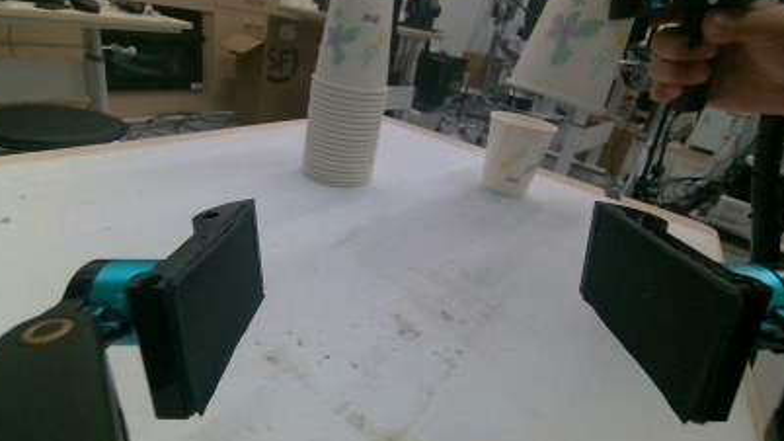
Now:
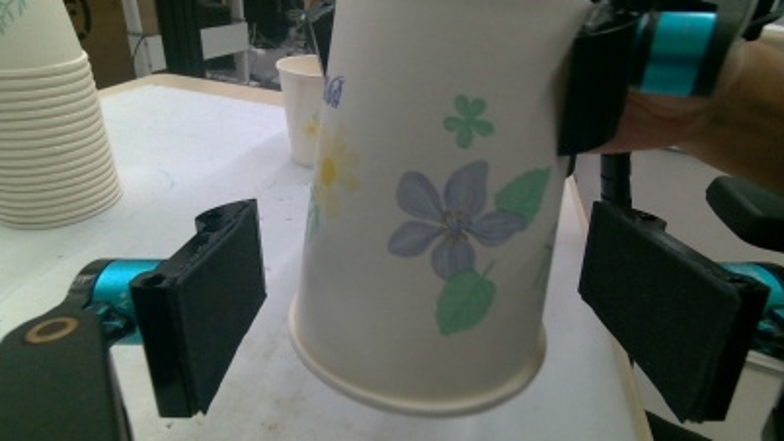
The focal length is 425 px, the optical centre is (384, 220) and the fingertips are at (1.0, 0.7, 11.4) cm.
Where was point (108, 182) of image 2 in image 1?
[369, 168]
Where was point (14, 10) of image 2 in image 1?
[372, 58]
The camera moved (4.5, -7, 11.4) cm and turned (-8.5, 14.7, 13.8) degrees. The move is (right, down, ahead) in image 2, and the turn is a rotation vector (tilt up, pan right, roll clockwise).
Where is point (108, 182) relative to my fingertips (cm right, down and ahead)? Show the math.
Match in image 1: (369, 168)
Lens distortion: small
Without the rotation = (369, 168) rotated by (8.5, -14.7, -13.8) degrees = (234, 118)
Disparity in x = 234 - 108 = 126 px
Pixels from centre = 234 - 384 = -150 px
Depth = (focal length × move right - pixels from centre × move ahead) / disparity = (425 × 4.5 - (-150) × 11.4) / 126 = (1912.5 - (-1710)) / 126 = 3622.5 / 126 = 28.8 cm
Right of the camera ≈ -19.0 cm
Down from the camera ≈ -2.6 cm
From the fingertips = (right, down, depth) - fingertips = (-19.0, -2.6, 28.8) - (1.0, 0.7, 11.4) = (-20.0, -3.3, 17.4) cm
Between the fingers? no
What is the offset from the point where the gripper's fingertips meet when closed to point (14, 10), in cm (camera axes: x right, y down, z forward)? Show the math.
Match in image 1: (372, 58)
Lens distortion: small
Without the rotation = (372, 58) rotated by (8.5, -14.7, -13.8) degrees = (203, -8)
Disparity in x = 203 - 14 = 189 px
Pixels from centre = 203 - 384 = -181 px
Depth = (focal length × move right - pixels from centre × move ahead) / disparity = (425 × 4.5 - (-181) × 11.4) / 189 = (1912.5 - (-2063.4)) / 189 = 3975.9 / 189 = 21.0 cm
Right of the camera ≈ -18.5 cm
Down from the camera ≈ -10.4 cm
From the fingertips = (right, down, depth) - fingertips = (-18.5, -10.4, 21.0) - (1.0, 0.7, 11.4) = (-19.5, -11.1, 9.6) cm
Between the fingers? no
